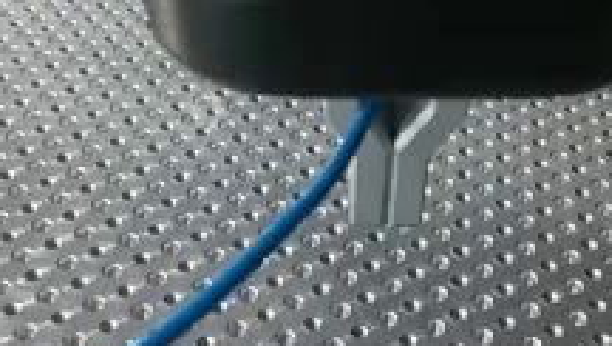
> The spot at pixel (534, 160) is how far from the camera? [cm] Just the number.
46.0
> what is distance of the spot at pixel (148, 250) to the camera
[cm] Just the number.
38.5
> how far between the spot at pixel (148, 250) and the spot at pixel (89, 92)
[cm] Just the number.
13.6
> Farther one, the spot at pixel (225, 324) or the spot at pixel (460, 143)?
spot at pixel (460, 143)
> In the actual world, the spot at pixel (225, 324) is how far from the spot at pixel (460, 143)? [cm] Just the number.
18.2
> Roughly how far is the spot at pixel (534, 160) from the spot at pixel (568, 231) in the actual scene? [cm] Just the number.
5.3
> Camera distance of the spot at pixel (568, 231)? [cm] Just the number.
42.0
